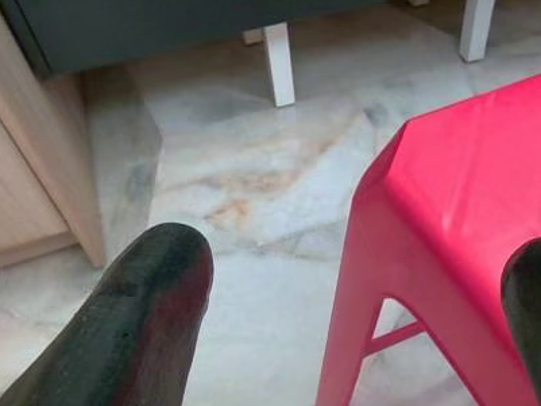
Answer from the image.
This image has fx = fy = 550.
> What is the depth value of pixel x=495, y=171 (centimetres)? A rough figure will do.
I'd say 26 cm.
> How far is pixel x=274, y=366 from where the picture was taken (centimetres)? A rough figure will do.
It's about 69 cm away.
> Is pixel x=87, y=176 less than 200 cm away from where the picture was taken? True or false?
True.
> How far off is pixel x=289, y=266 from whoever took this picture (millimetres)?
Approximately 800 mm.
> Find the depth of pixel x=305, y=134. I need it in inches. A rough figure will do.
Looks like 39 in.
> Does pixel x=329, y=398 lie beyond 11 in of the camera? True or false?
True.
